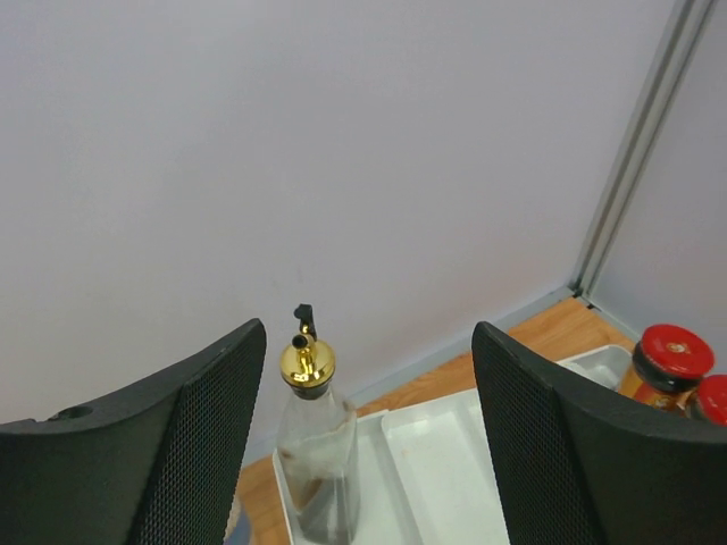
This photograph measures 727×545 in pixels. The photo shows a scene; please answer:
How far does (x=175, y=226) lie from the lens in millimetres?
326

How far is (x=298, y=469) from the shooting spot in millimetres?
329

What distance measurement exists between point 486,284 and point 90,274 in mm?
462

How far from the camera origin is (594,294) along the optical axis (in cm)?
73.7

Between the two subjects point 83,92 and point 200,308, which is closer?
point 83,92

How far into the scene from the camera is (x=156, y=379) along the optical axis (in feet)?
0.31

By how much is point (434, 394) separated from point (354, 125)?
0.36 meters

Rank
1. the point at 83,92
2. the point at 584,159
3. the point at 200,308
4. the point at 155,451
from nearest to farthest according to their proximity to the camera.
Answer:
the point at 155,451, the point at 83,92, the point at 200,308, the point at 584,159

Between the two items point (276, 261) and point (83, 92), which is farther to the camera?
point (276, 261)

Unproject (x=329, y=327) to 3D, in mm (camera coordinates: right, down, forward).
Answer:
(-45, 56, 482)

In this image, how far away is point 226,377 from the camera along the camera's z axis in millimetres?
112

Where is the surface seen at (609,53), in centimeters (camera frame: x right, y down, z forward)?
(25.8, -24.0, 47.4)

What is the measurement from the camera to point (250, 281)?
0.39 meters

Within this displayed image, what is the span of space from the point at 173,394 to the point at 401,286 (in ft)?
1.40

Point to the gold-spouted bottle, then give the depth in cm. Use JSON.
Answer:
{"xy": [309, 454], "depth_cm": 31.6}

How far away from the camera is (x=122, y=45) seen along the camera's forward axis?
0.25 m

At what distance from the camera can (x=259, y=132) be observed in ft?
1.05

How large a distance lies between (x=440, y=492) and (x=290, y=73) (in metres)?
0.43
